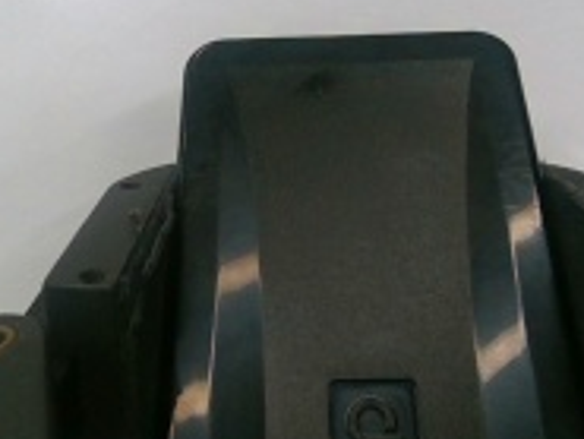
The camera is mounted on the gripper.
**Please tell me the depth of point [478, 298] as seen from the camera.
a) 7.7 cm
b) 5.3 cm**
a

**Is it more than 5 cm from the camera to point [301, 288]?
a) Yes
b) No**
a

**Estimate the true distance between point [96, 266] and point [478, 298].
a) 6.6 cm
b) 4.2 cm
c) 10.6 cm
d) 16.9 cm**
b

